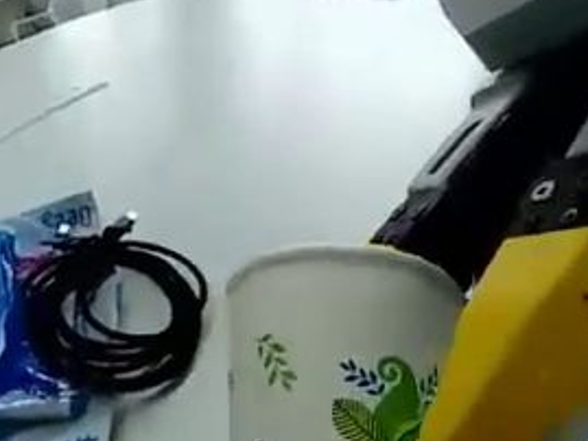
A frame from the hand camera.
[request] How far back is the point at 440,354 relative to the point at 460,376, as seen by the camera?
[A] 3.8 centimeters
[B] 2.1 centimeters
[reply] [B]
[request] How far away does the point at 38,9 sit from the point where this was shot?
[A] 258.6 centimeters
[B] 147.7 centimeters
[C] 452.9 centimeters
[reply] [A]
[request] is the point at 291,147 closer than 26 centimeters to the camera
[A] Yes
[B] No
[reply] [B]
